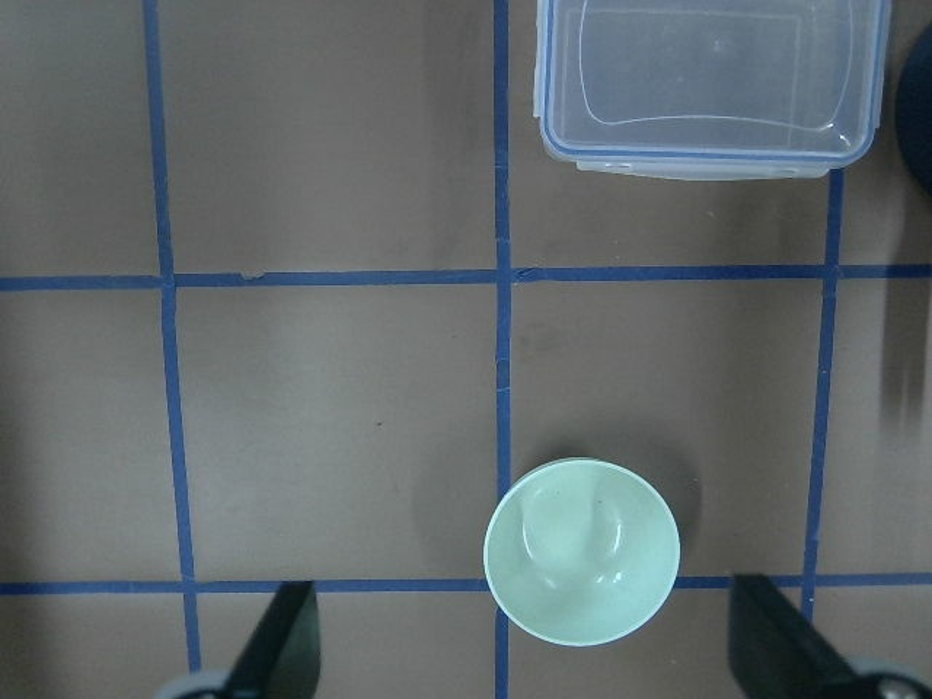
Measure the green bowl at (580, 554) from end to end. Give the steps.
Physical size ≈ 13.1 cm
Edges: (491, 522), (673, 583)
Size in pixels = √((673 − 491)² + (583 − 522)²) = 192 px
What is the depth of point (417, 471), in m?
0.51
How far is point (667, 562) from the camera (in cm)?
46.9
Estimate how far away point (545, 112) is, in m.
0.40
